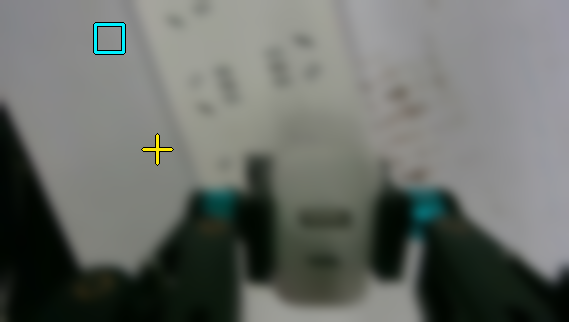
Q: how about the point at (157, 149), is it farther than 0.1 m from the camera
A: yes
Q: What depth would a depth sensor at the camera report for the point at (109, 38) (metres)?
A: 0.171
